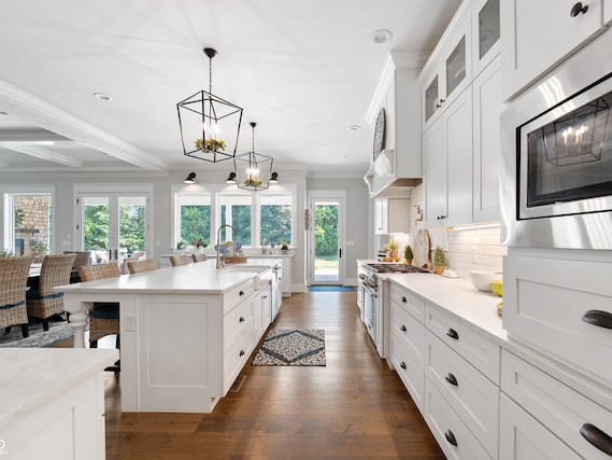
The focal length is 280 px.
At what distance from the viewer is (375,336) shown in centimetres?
288

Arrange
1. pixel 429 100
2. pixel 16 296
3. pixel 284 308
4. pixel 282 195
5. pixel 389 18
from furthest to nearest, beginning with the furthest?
1. pixel 282 195
2. pixel 284 308
3. pixel 16 296
4. pixel 429 100
5. pixel 389 18

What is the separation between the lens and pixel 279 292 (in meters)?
4.42

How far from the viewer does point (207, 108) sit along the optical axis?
363 cm

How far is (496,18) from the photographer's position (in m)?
1.53

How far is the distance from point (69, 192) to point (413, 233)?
781 cm

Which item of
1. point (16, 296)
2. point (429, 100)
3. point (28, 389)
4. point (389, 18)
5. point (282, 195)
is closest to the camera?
point (28, 389)

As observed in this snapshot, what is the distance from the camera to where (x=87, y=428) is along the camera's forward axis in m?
0.70

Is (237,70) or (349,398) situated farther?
(237,70)

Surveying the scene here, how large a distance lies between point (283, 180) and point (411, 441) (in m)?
5.57

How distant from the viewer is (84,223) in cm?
696

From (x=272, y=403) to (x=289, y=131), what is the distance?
12.1 ft

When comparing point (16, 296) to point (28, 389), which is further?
point (16, 296)

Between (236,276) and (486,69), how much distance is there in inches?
92.5

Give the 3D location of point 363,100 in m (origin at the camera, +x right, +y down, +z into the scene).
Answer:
(0.71, -1.58, 3.43)

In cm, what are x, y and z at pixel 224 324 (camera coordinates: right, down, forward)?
(-57, 67, 202)

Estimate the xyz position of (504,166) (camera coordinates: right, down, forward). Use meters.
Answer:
(0.72, -0.23, 0.98)

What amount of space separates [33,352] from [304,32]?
2.55 meters

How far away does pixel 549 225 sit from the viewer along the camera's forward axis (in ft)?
2.55

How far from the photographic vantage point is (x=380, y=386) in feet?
7.53

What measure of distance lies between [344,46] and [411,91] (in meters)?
0.74

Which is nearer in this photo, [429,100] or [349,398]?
[349,398]

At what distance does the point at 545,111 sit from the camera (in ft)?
2.65
